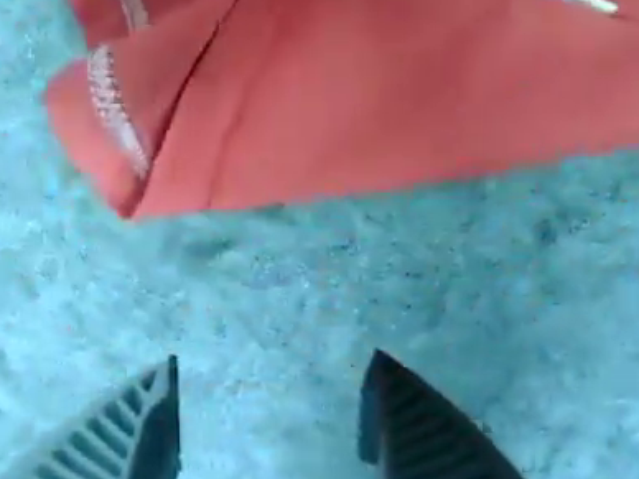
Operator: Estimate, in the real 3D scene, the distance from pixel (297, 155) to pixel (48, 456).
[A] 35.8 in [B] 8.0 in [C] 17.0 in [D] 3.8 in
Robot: [D] 3.8 in
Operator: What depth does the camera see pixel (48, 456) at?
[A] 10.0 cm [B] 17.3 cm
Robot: [A] 10.0 cm
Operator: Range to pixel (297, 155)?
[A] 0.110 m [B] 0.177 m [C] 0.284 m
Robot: [B] 0.177 m
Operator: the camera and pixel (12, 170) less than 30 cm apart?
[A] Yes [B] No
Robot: [A] Yes
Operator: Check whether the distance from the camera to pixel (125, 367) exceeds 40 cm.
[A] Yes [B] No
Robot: [B] No
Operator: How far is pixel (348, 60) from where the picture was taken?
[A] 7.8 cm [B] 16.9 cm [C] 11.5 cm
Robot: [B] 16.9 cm
